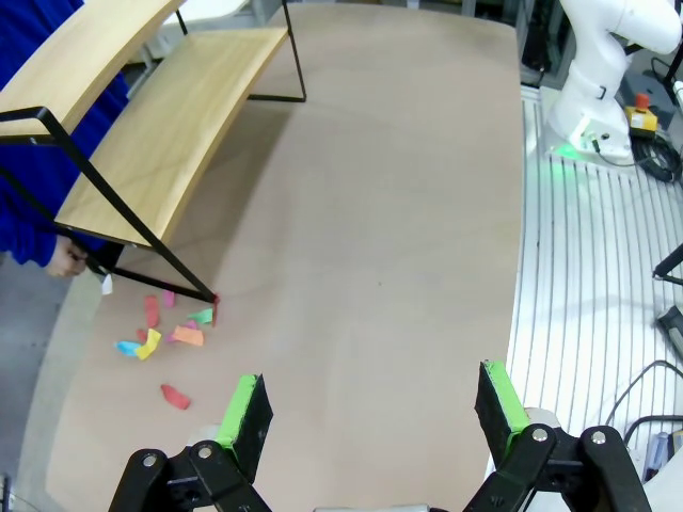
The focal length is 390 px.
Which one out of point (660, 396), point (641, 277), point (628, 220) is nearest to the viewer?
point (660, 396)

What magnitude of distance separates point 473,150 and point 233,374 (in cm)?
49.5

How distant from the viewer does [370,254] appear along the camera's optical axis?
1.723ft

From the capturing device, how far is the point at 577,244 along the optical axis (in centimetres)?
65.8

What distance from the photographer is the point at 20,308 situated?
1574mm

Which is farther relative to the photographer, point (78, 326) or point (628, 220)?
point (78, 326)

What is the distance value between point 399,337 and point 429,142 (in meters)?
0.33

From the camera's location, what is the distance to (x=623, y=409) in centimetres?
50.9

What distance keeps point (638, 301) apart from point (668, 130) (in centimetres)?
54.4

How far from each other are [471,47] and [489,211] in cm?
44.3

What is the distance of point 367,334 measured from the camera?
0.48 meters

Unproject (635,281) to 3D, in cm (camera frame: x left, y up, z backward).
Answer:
(-56.6, -3.6, -60.8)

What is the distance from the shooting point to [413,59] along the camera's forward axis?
0.71m

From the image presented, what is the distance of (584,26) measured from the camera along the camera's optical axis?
0.52 metres

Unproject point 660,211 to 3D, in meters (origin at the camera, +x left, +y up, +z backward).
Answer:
(-0.714, 0.116, -0.668)

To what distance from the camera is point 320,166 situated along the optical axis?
0.60 metres

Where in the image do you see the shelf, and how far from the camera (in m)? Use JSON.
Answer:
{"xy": [161, 118], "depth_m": 0.460}

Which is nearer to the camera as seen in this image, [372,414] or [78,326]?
[372,414]
